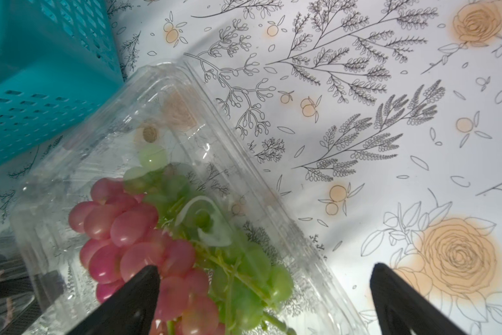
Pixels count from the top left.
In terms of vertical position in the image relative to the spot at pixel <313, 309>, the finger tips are further up.
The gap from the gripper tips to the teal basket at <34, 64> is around 0.169 m.
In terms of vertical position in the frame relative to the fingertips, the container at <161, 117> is further up.
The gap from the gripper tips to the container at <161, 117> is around 0.155 m.
